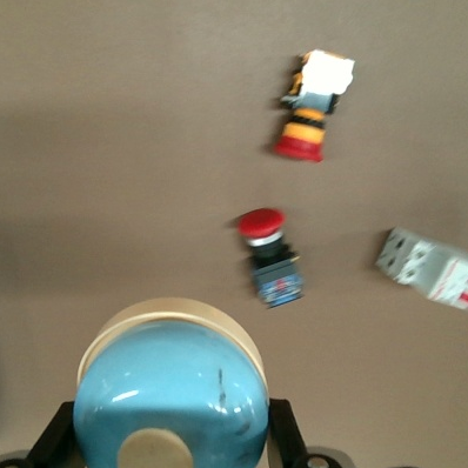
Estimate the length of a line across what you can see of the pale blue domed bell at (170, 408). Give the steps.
Actual size ~ 5.6 cm
Endpoints: (73, 408), (268, 408)
Size in the image = 268 - 73 = 195 px
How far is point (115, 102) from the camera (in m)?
0.341
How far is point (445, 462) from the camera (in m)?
0.520
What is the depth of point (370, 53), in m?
0.351
